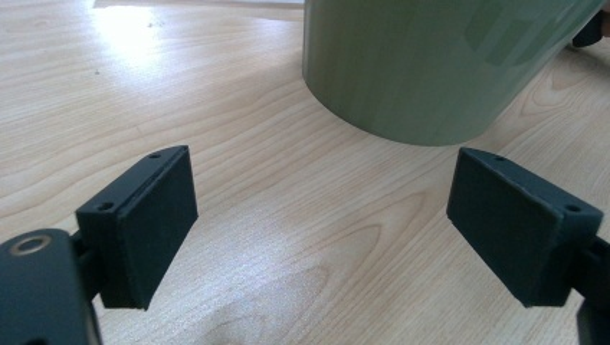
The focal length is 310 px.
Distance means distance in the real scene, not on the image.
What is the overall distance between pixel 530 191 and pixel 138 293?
93mm

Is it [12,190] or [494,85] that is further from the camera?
[494,85]

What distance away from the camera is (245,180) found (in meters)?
0.18

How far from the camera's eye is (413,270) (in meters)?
0.15

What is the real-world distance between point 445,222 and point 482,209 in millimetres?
96

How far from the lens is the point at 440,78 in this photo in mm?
172

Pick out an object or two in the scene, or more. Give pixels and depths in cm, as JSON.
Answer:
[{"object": "bucket", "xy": [432, 65], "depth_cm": 16.7}]

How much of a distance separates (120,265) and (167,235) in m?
0.02

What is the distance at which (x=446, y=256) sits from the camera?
0.16 m

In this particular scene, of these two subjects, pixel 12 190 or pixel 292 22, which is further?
pixel 292 22

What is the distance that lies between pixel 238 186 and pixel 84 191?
7.8cm

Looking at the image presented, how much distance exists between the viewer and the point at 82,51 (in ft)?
0.78

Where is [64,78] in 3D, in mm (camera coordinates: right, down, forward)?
(-168, -66, 216)

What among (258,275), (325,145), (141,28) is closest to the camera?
(258,275)

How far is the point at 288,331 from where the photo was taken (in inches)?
5.14

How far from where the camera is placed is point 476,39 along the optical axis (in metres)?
0.15

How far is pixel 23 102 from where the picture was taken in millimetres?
196

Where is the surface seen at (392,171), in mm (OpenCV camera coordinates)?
(55, -1, 196)
